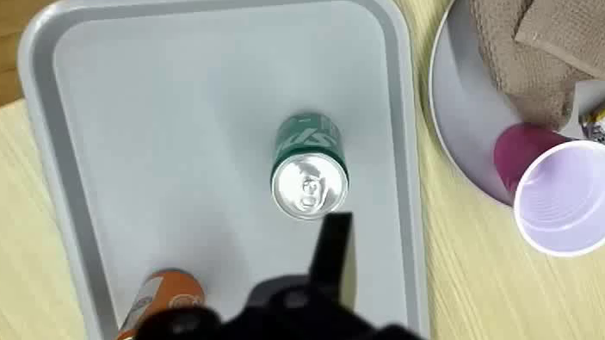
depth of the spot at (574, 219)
~48.8 centimeters

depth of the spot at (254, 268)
~59.1 centimeters

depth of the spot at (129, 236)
~58.0 centimeters

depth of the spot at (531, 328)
~61.7 centimeters

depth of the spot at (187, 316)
~11.4 centimeters

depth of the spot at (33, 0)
~122.8 centimeters

